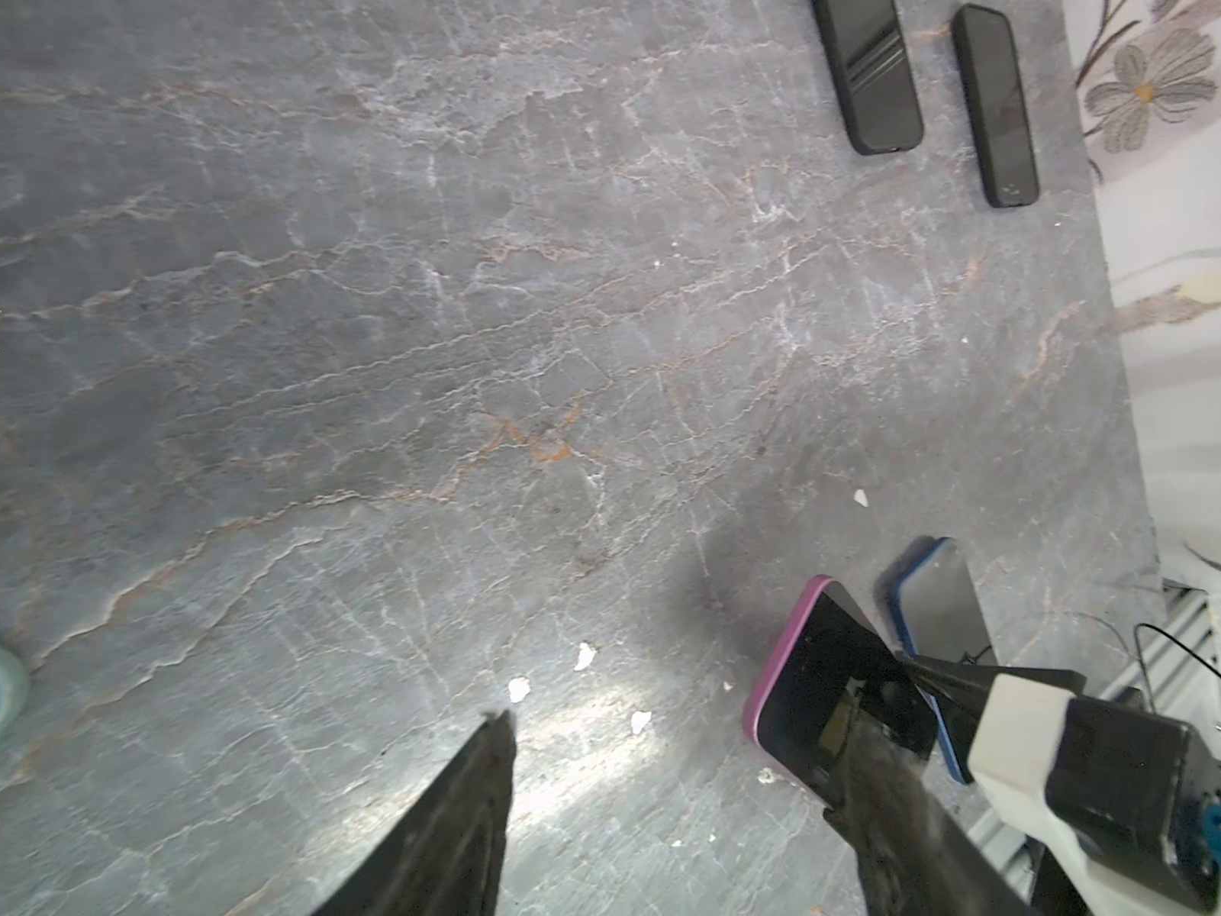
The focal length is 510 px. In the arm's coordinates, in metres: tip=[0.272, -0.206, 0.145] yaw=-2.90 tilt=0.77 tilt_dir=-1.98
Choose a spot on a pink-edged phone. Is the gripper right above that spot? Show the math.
Pink-edged phone: pixel (829, 656)
Where the gripper would land: (506, 619)
Offset right in the image: about 0.121 m
Offset up in the image: about -0.016 m
Image right, in the arm's axes = (cos(yaw), sin(yaw)) = (cos(-2.90), sin(-2.90)) = (-0.971, -0.239)
Image up, in the arm's axes = (-sin(yaw), cos(yaw)) = (0.239, -0.971)
Move = offset right * image right + offset up * image up = 0.121 * (-0.971, -0.239) + (-0.016) * (0.239, -0.971) = (-0.121, -0.013) m
Target = tip + move = (0.272, -0.206) + (-0.121, -0.013) = (0.151, -0.219) m
Length of the move = sqrt((-0.121)^2 + (-0.013)^2) = 0.122 m
Lined up (within 0.02 m)? 0.122 >= 0.02, so no
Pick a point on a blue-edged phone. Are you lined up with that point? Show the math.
Blue-edged phone: pixel (935, 612)
Where the gripper would land: (506, 619)
Offset right in the image: about 0.270 m
Offset up in the image: about -0.019 m
Image right, in the arm's axes = (cos(yaw), sin(yaw)) = (cos(-2.90), sin(-2.90)) = (-0.971, -0.239)
Image up, in the arm's axes = (-sin(yaw), cos(yaw)) = (0.239, -0.971)
Move = offset right * image right + offset up * image up = 0.270 * (-0.971, -0.239) + (-0.019) * (0.239, -0.971) = (-0.267, -0.046) m
Target = tip + move = (0.272, -0.206) + (-0.267, -0.046) = (0.005, -0.252) m
Length of the move = sqrt((-0.267)^2 + (-0.046)^2) = 0.271 m
Lined up (within 0.02 m)? 0.271 >= 0.02, so no
